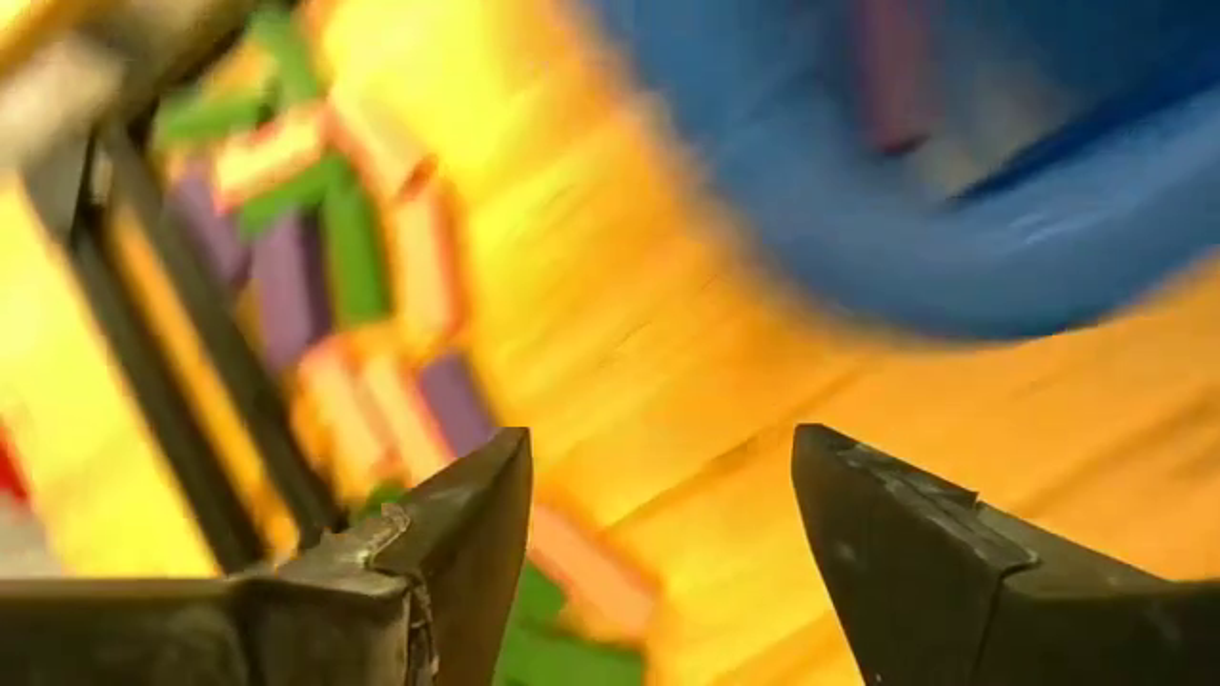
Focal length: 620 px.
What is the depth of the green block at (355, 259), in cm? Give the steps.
Actual span ≈ 7.9 cm
Edge pixels: (342, 184), (366, 322)
Span in pixels = sqrt((366 - 342)^2 + (322 - 184)^2) = 140 px
Depth = focal length * actual span / span in pixels = 620 * 7.9 / 140 = 35.0 cm
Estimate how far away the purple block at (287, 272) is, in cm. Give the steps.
Actual span ≈ 7.9 cm
Edge pixels: (281, 220), (299, 357)
Span in pixels = sqrt((299 - 281)^2 + (357 - 220)^2) = 138 px
Depth = focal length * actual span / span in pixels = 620 * 7.9 / 138 = 35.5 cm
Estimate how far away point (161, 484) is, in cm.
36.1
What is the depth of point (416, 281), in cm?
33.4
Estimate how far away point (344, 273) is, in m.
0.339
